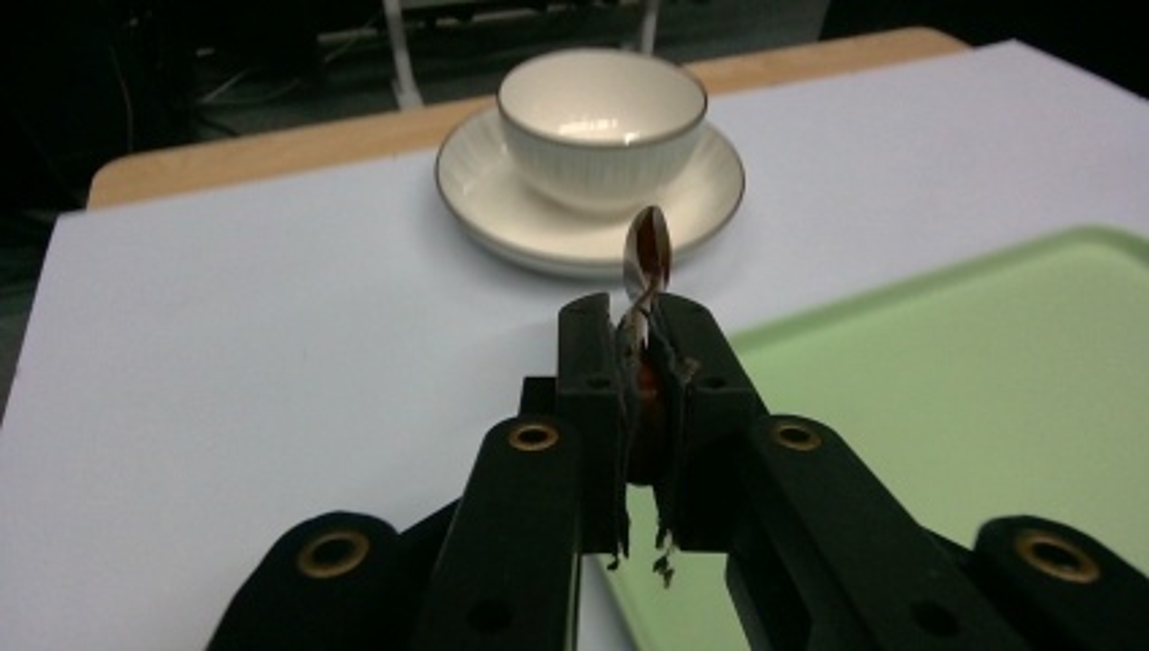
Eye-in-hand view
**Looking at the picture, is the saucer at (x=565, y=231) down or up from the white bowl at (x=600, y=107)? Just say which.**
Down.

**For grasp planning: is the width of the white bowl at (x=600, y=107) more than 0.25 m? Answer yes or no.**
No.

